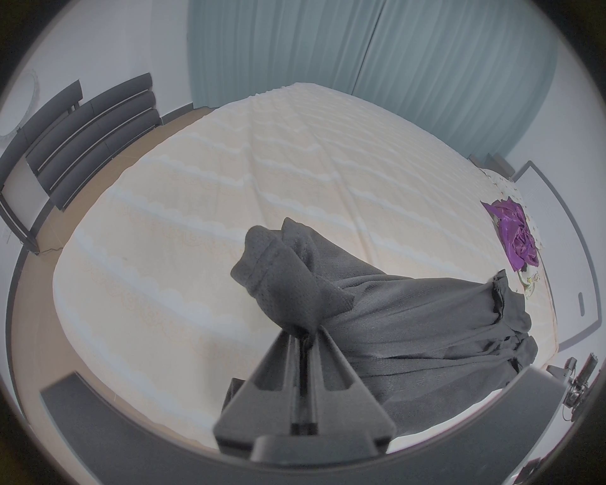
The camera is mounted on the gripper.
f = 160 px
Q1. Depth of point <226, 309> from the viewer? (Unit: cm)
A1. 11.8 cm

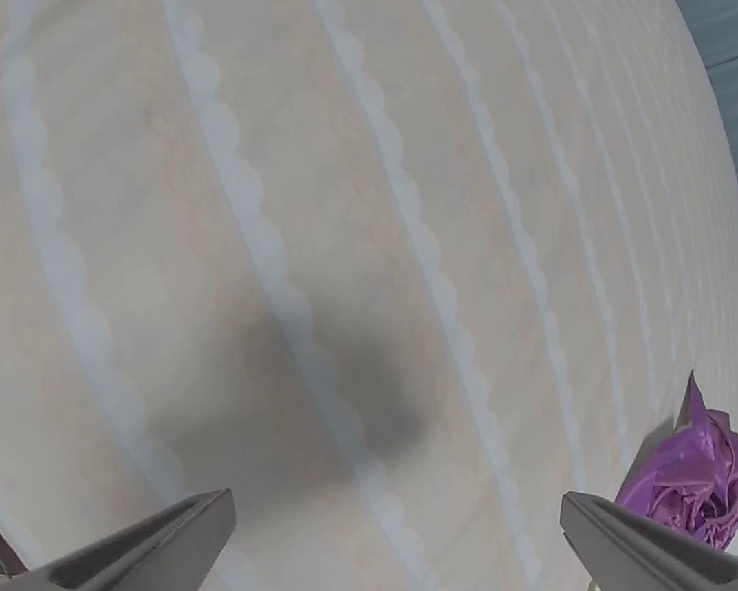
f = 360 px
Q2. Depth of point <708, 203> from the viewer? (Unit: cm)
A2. 46.3 cm

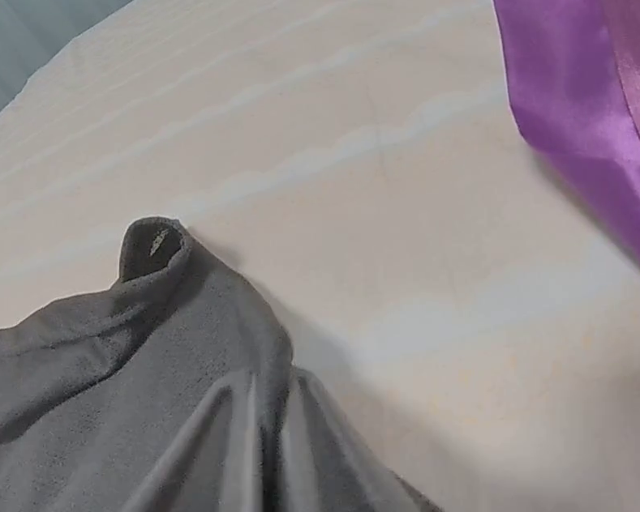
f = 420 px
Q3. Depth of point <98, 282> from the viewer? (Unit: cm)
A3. 17.5 cm

